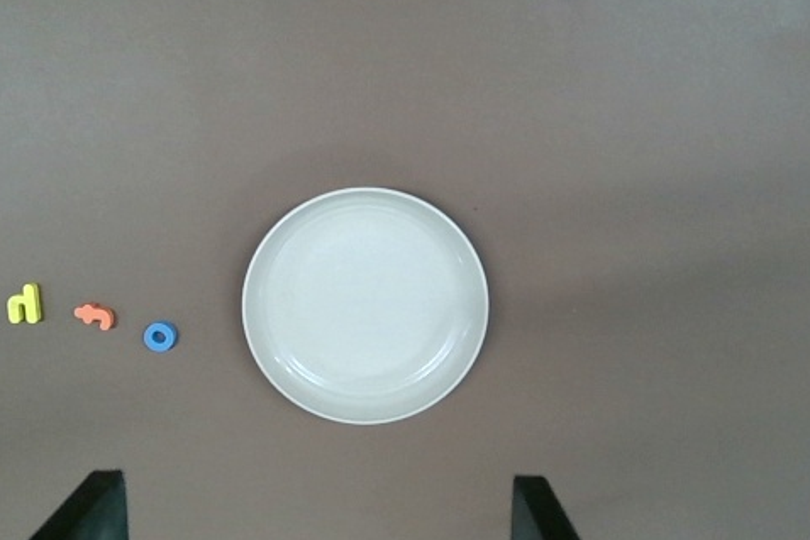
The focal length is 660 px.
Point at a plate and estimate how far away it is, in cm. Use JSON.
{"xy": [366, 290], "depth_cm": 54.6}
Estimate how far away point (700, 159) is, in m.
0.531
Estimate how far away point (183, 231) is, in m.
0.537
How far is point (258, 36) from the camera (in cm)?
50.8
